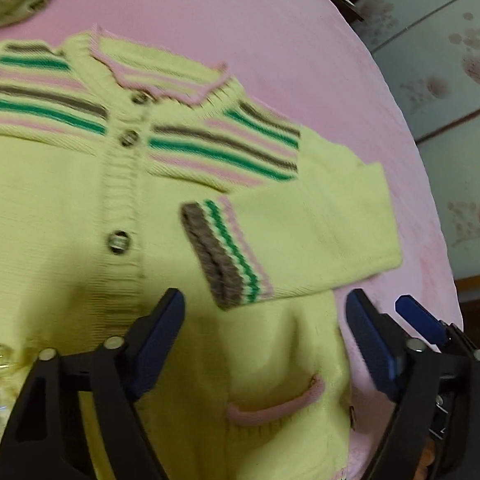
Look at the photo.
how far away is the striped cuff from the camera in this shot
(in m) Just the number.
0.145
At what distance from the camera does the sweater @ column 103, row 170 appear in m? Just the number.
0.121
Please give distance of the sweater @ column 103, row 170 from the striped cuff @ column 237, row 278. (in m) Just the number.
0.100
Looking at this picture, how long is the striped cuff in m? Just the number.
0.066
